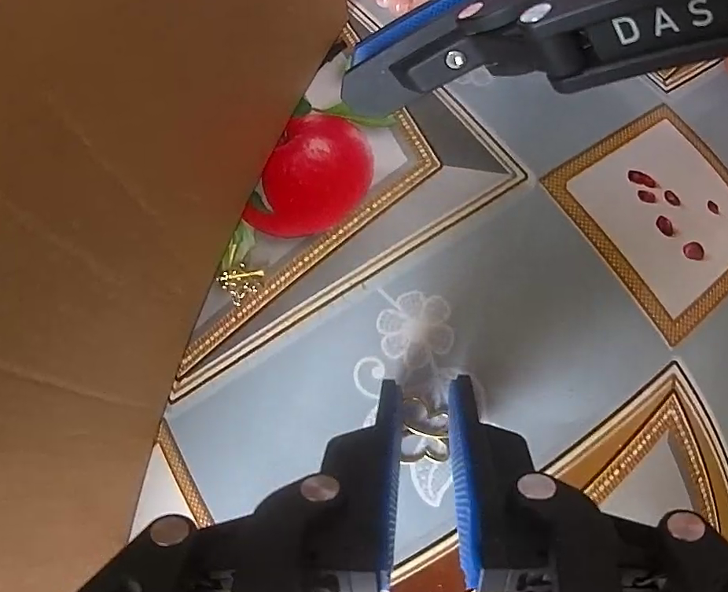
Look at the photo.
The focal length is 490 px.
How far back from the lens is the surface at <546, 160>? [m] Round it. Just the number.
0.15
The surface at <267, 61> and the surface at <97, 343>: which is further from the camera?
surface at <267, 61>
What distance separates the surface at <613, 181> from the camera? [m] Round it. Just the number.
0.14
distance from camera to the surface at <255, 403>? [m] Round it. Just the number.
0.14
Find the depth of the surface at <243, 288>. [m] Round it. Just the number.
0.15
